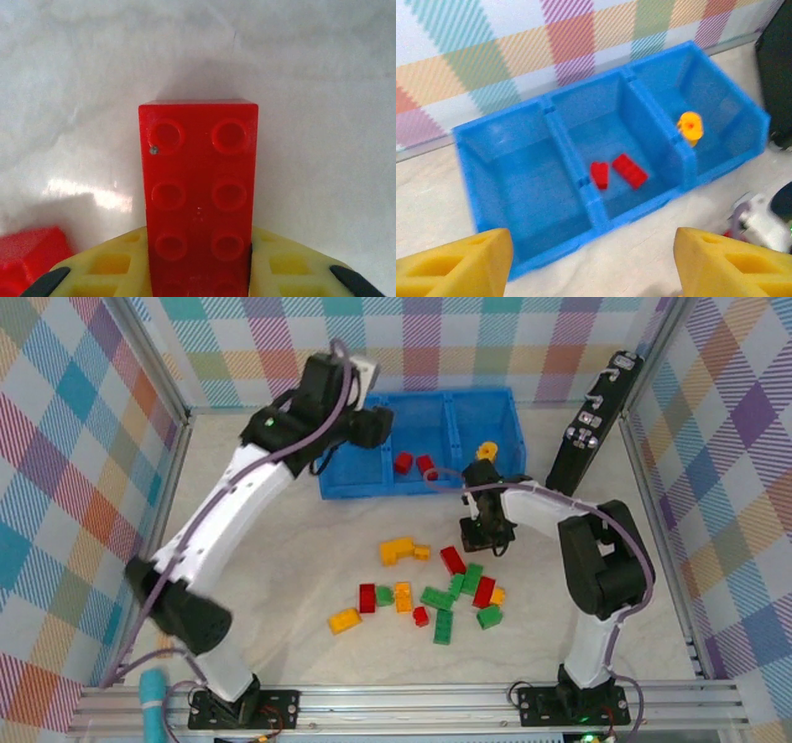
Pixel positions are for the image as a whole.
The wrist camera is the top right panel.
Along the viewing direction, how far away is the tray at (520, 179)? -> Approx. 0.453 meters
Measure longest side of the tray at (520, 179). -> Approx. 0.456 meters
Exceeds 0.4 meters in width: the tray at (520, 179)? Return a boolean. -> False
